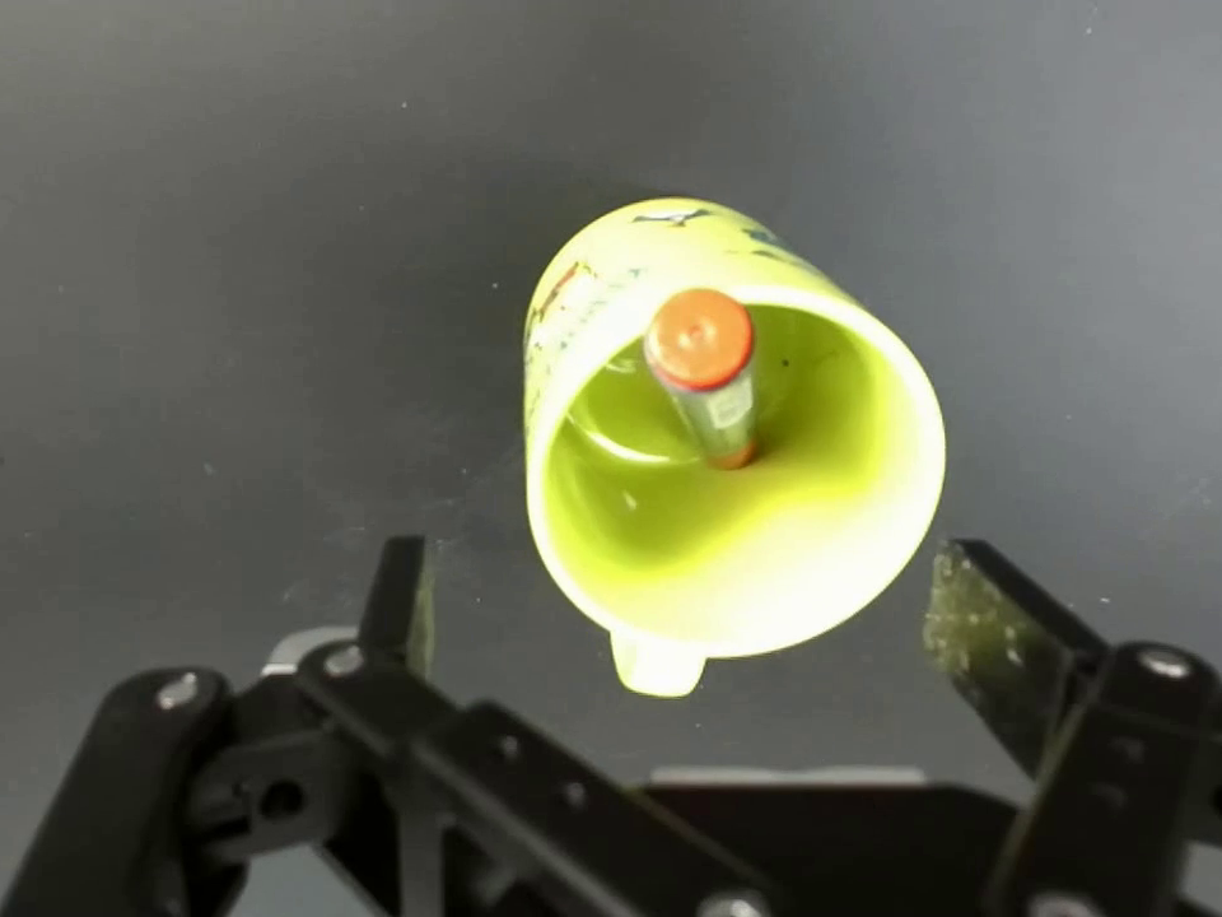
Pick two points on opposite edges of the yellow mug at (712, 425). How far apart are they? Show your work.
Real size ≈ 8.0 cm
Edge pixels: (536, 542), (873, 319)
Size in pixels = √((873 − 536)² + (542 − 319)²) = 404 px
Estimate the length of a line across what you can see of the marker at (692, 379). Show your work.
Real size ≈ 1.6 cm
Edge pixels: (658, 380), (751, 378)
Size in pixels = √((751 − 658)² + (380 − 378)²) = 93 px
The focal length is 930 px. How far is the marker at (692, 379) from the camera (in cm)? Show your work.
Depth = focal length × real size / size in pixels = 930 × 1.6 / 93 = 16.0 cm
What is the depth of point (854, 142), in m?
0.26
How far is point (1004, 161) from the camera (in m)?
0.26
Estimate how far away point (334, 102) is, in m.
0.25
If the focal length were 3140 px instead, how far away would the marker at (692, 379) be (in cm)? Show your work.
Depth = focal length × real size / size in pixels = 3140 × 1.6 / 93 = 54.0 cm
